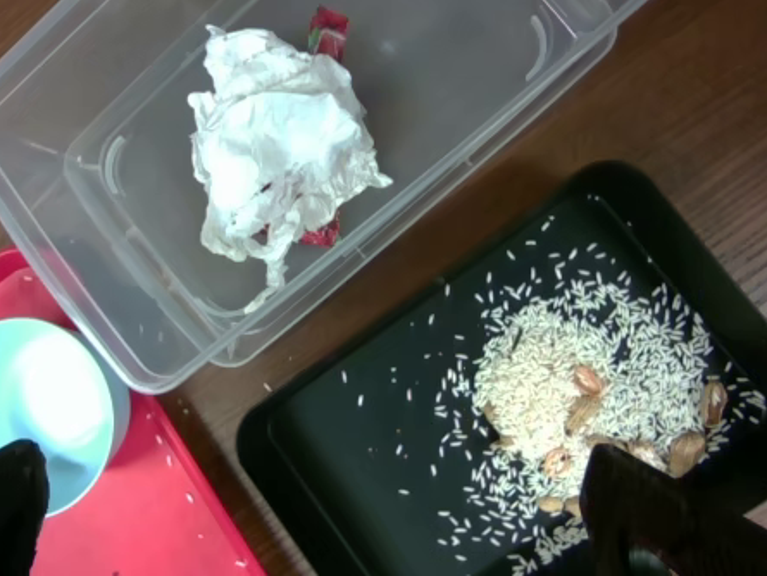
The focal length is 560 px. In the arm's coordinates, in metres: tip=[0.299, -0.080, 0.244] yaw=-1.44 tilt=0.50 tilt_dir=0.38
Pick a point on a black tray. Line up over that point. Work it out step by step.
Black tray: pixel (328, 473)
Spot straight below the gripper: (370, 341)
Offset right in the image ≈ -0.026 m
Offset up in the image ≈ -0.083 m
Image right, in the arm's axes = (cos(yaw), sin(yaw)) = (cos(-1.44), sin(-1.44)) = (0.130, -0.991)
Image up, in the arm's axes = (-sin(yaw), cos(yaw)) = (0.991, 0.130)
Move = offset right · image right + offset up · image up = -0.026 · (0.130, -0.991) + (-0.083) · (0.991, 0.130) = (-0.086, 0.015) m
Target = tip + move = (0.299, -0.080) + (-0.086, 0.015) = (0.213, -0.065) m
Distance to move = √((-0.086)² + 0.015²) = 0.087 m
Lined up to begin with (within 0.02 m)? 0.087 ≥ 0.02, so no
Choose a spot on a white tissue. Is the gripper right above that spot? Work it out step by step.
White tissue: pixel (281, 138)
Spot straight below the gripper: (370, 341)
Offset right in the image ≈ -0.047 m
Offset up in the image ≈ 0.115 m
Image right, in the arm's axes = (cos(yaw), sin(yaw)) = (cos(-1.44), sin(-1.44)) = (0.130, -0.991)
Image up, in the arm's axes = (-sin(yaw), cos(yaw)) = (0.991, 0.130)
Move = offset right · image right + offset up · image up = -0.047 · (0.130, -0.991) + 0.115 · (0.991, 0.130) = (0.108, 0.062) m
Target = tip + move = (0.299, -0.080) + (0.108, 0.062) = (0.407, -0.018) m
Distance to move = √(0.108² + 0.062²) = 0.125 m
Lined up (within 0.02 m)? 0.125 ≥ 0.02, so no
